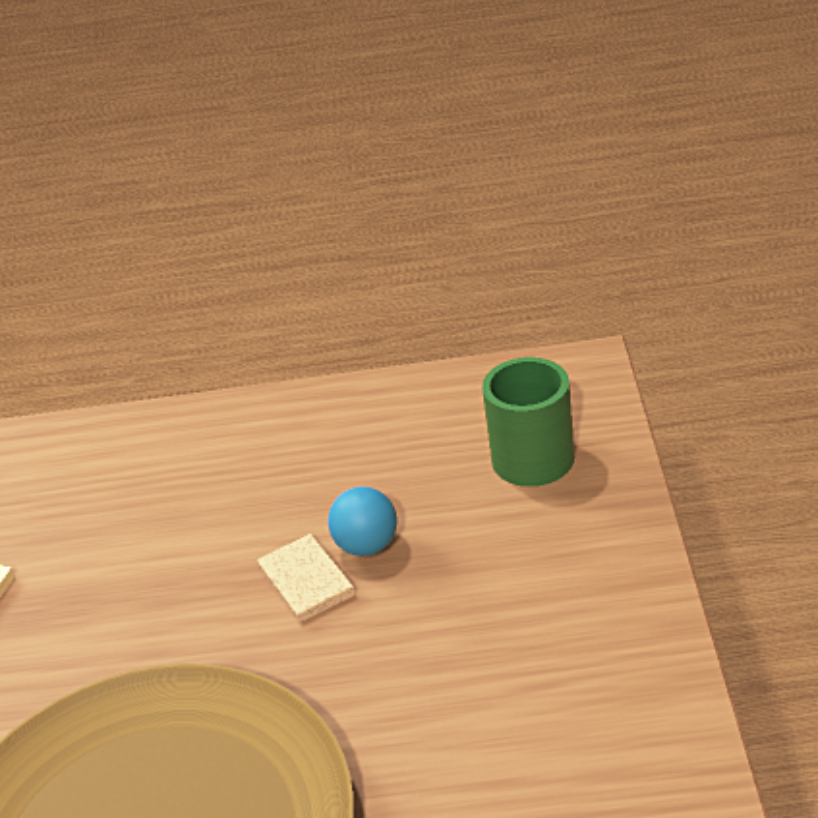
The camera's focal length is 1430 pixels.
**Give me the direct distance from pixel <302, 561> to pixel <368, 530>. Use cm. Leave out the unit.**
4.9

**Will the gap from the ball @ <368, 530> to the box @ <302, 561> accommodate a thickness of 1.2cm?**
no

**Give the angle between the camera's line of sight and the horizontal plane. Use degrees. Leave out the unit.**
38

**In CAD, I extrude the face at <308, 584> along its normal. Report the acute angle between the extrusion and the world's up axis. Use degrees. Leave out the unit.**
0

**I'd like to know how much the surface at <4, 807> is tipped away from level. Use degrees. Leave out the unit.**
23

